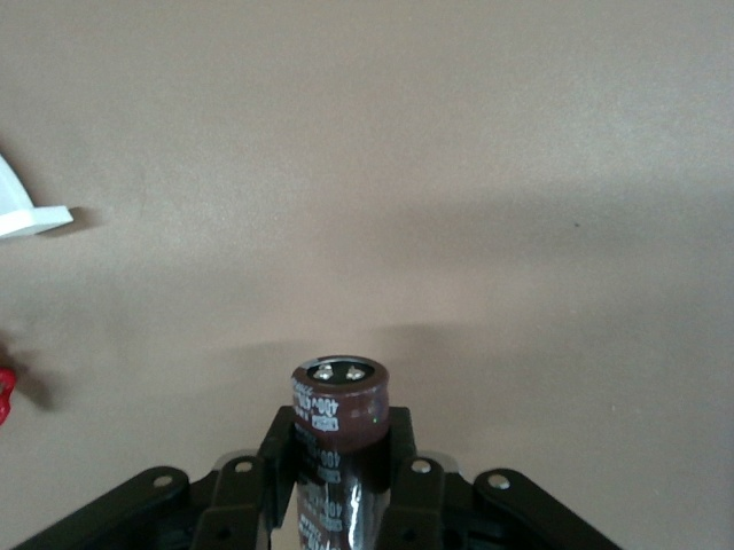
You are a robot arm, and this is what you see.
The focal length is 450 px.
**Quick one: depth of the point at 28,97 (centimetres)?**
19.5

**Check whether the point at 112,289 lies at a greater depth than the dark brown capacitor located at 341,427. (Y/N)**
Y

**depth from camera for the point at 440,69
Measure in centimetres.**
19.1

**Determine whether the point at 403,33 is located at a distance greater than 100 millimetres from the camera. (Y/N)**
Y

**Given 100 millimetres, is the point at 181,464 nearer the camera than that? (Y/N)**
N

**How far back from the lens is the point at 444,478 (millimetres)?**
115

